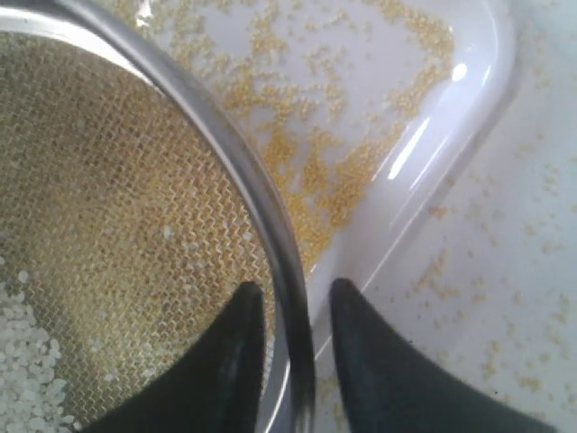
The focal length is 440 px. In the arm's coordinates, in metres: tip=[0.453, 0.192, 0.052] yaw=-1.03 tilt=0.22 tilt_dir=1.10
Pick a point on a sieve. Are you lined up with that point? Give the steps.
Sieve: at (225, 136)
Spot straight below the gripper: (301, 282)
Offset right in the picture: about -0.024 m
Offset up in the picture: about 0.049 m
Picture right, in the arm's axes = (cos(yaw), sin(yaw)) = (cos(-1.03), sin(-1.03)) = (0.515, -0.857)
Picture up, in the arm's axes = (-sin(yaw), cos(yaw)) = (0.857, 0.515)
Move = offset right * picture right + offset up * picture up = -0.024 * (0.515, -0.857) + 0.049 * (0.857, 0.515) = (0.030, 0.046) m
Goal = tip + move = (0.453, 0.192) + (0.030, 0.046) = (0.483, 0.238) m
Distance to move = sqrt(0.030^2 + 0.046^2) = 0.055 m
Lined up (within 0.02 m)? 0.055 >= 0.02, so no
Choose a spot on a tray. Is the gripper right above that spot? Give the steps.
Tray: at (450, 117)
Spot straight below the gripper: (301, 282)
Offset right in the picture: about 0.044 m
Offset up in the picture: about 0.056 m
Picture right, in the arm's axes = (cos(yaw), sin(yaw)) = (cos(-1.03), sin(-1.03)) = (0.515, -0.857)
Picture up, in the arm's axes = (-sin(yaw), cos(yaw)) = (0.857, 0.515)
Move = offset right * picture right + offset up * picture up = 0.044 * (0.515, -0.857) + 0.056 * (0.857, 0.515) = (0.071, -0.009) m
Goal = tip + move = (0.453, 0.192) + (0.071, -0.009) = (0.524, 0.183) m
Distance to move = sqrt(0.071^2 + (-0.009)^2) = 0.072 m
Lined up (within 0.02 m)? 0.072 >= 0.02, so no
